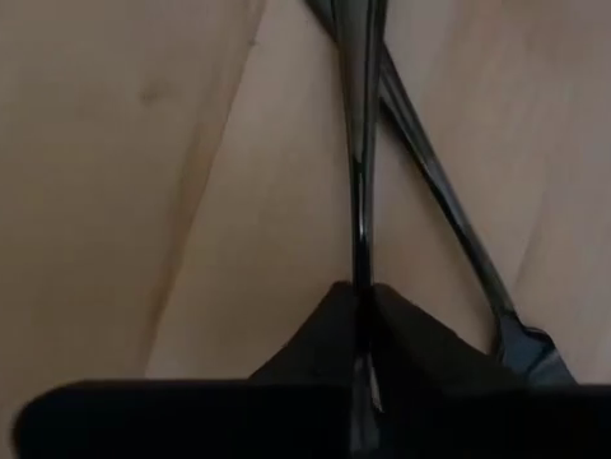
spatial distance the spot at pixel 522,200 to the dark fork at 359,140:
2.1 inches.
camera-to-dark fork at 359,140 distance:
4.0 inches.
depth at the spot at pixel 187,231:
3.9 inches.
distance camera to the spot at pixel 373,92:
4.0 inches.
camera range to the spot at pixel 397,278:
4.3 inches.
